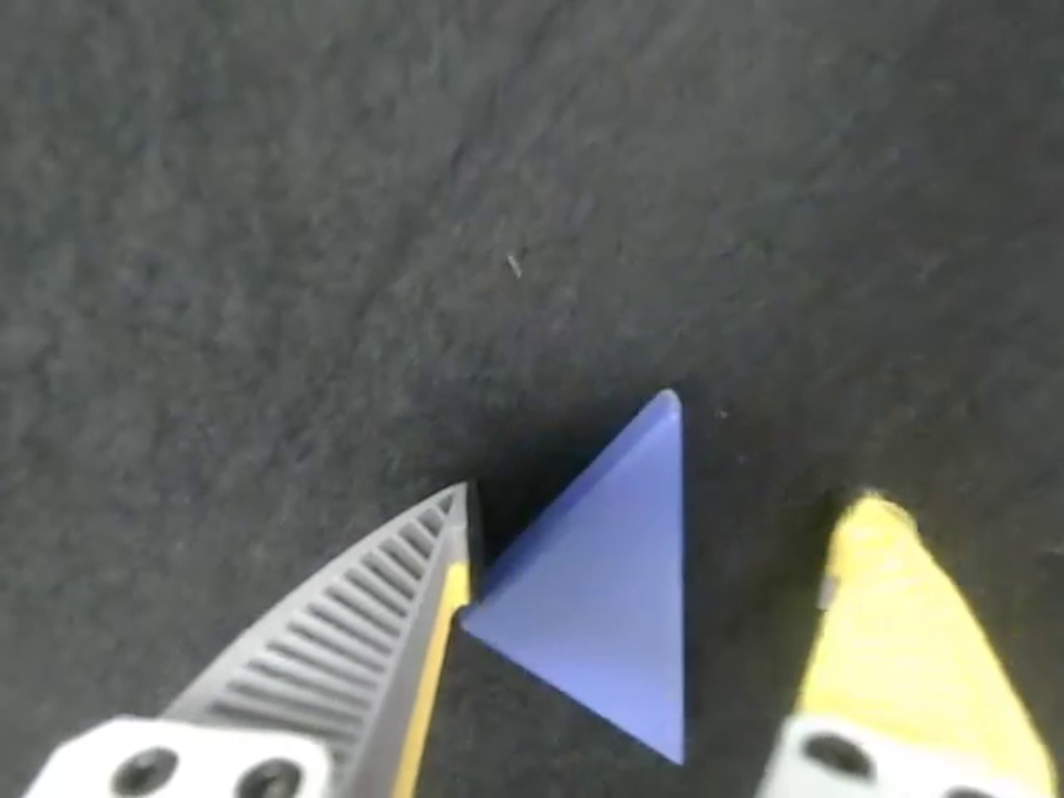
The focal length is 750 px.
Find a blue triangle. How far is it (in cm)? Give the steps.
Position in the image: (607, 582)
Edge pixels: (486, 576), (682, 576)
Span in the image = 682 - 486 = 196 px
Actual span ≈ 3.0 cm
Depth = focal length * actual span / span in the image = 750 * 3.0 / 196 = 11.5 cm
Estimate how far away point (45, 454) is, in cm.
11.2
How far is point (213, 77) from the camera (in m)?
0.095
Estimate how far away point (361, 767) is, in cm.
7.7
